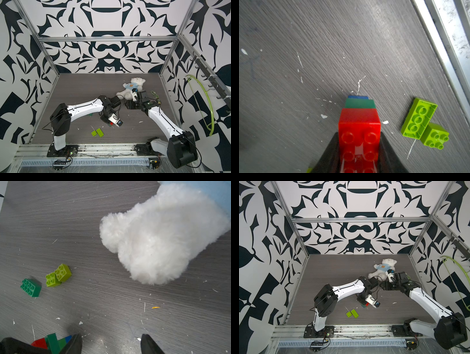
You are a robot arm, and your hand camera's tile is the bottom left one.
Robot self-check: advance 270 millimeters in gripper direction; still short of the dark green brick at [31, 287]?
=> No.
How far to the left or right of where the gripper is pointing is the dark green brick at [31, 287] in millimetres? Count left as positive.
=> 244
